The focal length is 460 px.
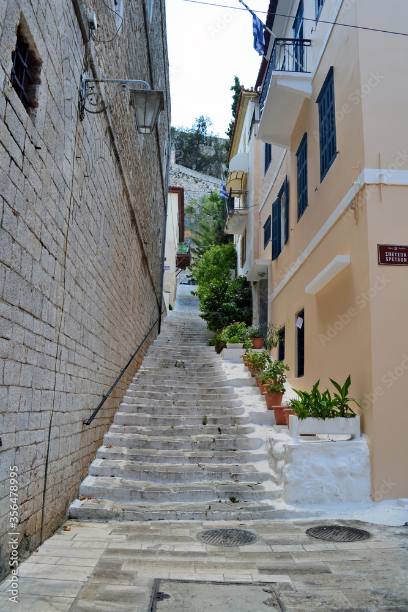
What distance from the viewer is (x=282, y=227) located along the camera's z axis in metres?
10.6

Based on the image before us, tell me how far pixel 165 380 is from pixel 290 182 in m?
4.96

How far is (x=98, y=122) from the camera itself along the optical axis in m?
5.38

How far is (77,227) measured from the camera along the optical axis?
4699 mm

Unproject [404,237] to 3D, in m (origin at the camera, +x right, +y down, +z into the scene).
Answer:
(2.30, -0.79, 5.28)

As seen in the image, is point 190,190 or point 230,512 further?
point 190,190

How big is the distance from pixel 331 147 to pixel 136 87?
375cm

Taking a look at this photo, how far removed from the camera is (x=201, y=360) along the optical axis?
11445mm

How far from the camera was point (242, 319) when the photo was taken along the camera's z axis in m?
14.0

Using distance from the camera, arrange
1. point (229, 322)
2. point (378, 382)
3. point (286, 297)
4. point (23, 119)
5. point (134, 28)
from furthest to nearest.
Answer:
point (229, 322), point (286, 297), point (134, 28), point (378, 382), point (23, 119)

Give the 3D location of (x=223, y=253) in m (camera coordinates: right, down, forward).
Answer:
(0.93, -2.51, 21.81)

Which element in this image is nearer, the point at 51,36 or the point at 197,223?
the point at 51,36

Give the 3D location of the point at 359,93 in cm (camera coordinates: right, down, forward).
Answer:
(193, -263, 571)

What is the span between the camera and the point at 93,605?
2.84m

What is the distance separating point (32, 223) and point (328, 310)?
4443 mm

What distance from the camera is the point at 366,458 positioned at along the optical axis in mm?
4996

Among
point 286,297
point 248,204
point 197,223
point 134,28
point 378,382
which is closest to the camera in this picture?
point 378,382

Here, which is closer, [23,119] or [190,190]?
[23,119]

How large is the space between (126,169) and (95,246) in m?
2.32

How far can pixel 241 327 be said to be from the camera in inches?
476

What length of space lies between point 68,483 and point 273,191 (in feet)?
30.6

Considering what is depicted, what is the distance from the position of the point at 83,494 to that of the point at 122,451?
3.93 ft

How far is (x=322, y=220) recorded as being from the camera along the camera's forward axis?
7141 mm
